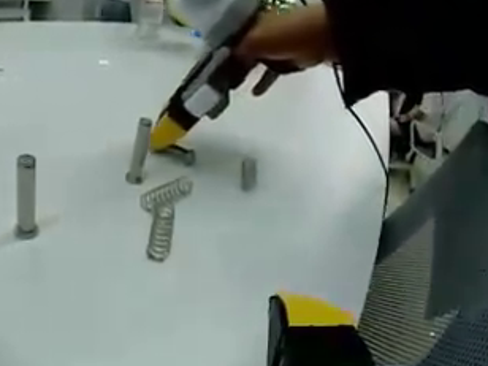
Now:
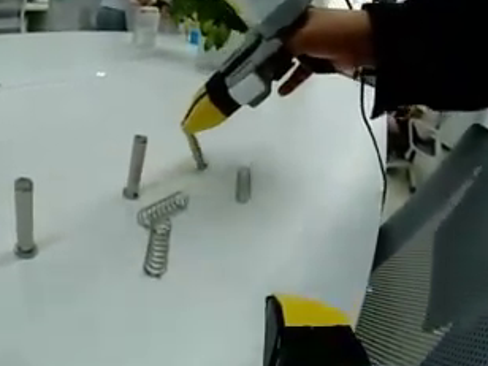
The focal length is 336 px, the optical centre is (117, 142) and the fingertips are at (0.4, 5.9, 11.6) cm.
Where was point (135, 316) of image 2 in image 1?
[137, 301]
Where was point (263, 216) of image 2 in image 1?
[268, 203]
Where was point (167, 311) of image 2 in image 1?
[168, 299]
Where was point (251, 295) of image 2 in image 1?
[255, 283]
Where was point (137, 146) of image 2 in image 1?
[141, 129]
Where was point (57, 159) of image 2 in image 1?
[61, 140]
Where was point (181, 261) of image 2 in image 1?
[183, 247]
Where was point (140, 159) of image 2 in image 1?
[144, 142]
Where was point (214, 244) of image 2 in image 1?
[218, 231]
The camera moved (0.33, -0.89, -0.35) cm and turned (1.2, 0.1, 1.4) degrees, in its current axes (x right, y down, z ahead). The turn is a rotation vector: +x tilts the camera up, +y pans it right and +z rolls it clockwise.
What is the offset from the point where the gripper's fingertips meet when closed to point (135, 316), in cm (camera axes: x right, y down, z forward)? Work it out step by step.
Same point in image 1: (137, 301)
Lens distortion: too large to triangulate
Estimated depth ~ 18.5 cm
Right of the camera ~ 1.1 cm
Down from the camera ~ 10.6 cm
Offset = (right, down, depth) - fingertips = (1.1, 10.6, 18.5) - (0.4, 5.9, 11.6) = (0.7, 4.7, 6.9) cm
Between the fingers? no
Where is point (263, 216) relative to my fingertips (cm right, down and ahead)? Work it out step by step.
Same point in image 1: (268, 203)
Lens distortion: too large to triangulate
Estimated depth ~ 29.5 cm
Right of the camera ~ 14.0 cm
Down from the camera ~ 7.1 cm
Offset = (right, down, depth) - fingertips = (14.0, 7.1, 29.5) - (0.4, 5.9, 11.6) = (13.6, 1.2, 17.9) cm
Between the fingers? no
